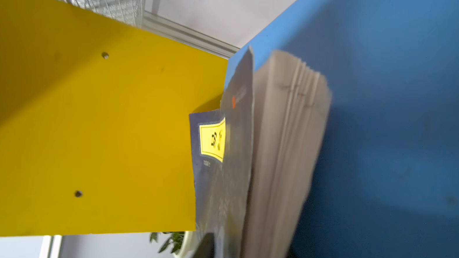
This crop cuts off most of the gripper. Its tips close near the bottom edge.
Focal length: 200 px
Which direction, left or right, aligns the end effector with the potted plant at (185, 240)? left
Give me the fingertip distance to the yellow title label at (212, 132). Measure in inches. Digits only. 4.0
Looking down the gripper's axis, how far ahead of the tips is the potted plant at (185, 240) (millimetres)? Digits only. 151
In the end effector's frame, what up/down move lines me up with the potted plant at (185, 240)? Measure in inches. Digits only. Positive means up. -8.1
